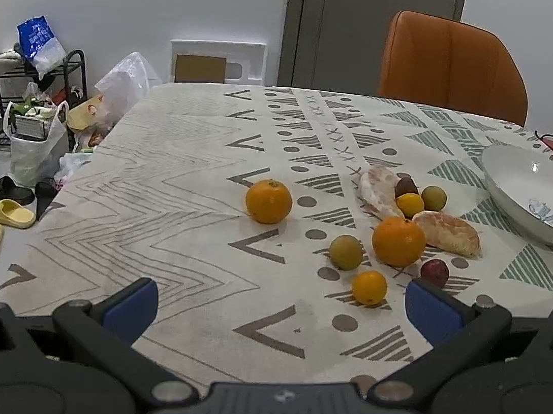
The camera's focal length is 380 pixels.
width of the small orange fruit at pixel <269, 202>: 4.0 cm
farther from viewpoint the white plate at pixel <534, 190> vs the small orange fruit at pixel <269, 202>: the white plate
